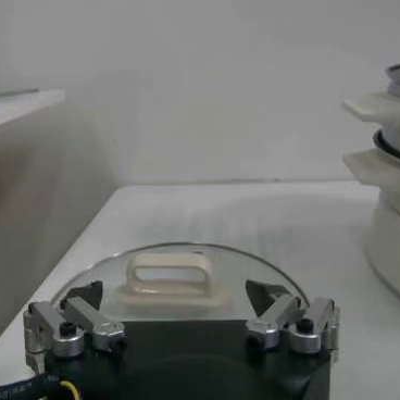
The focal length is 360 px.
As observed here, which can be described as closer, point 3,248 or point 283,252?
point 283,252

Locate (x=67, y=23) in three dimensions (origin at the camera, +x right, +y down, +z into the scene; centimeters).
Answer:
(-24.4, -32.3, 62.9)

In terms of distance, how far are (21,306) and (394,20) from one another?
1006mm

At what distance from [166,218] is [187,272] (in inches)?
8.90

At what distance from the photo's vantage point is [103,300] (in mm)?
394

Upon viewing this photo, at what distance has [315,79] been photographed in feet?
2.122

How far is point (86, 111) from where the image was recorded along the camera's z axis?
690mm

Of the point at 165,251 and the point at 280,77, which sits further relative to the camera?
the point at 280,77

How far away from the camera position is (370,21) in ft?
1.999

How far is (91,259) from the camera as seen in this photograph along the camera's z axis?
1.564 ft

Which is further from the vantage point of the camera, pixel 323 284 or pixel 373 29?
pixel 373 29

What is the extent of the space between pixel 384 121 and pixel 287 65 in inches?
13.67

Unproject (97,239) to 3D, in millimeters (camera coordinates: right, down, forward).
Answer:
(-157, 60, 530)

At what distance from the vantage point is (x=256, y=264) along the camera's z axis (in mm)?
448

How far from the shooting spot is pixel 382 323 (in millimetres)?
359

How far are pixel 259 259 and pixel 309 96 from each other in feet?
1.140

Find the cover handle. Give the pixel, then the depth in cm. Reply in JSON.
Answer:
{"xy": [171, 277], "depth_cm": 37.1}

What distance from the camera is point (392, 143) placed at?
14.70 inches
